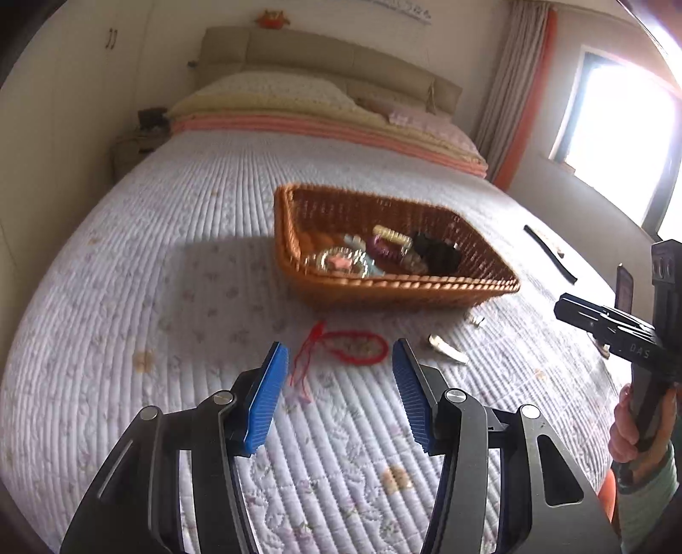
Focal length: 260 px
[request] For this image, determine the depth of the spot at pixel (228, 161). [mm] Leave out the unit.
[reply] 519
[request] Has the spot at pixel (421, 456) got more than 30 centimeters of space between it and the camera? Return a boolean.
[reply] false
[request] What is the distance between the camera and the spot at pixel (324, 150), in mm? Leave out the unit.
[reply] 780
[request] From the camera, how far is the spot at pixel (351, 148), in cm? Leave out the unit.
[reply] 91.3
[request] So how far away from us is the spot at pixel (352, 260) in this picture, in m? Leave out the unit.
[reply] 0.259
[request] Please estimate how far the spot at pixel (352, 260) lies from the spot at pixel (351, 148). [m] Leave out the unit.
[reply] 0.816
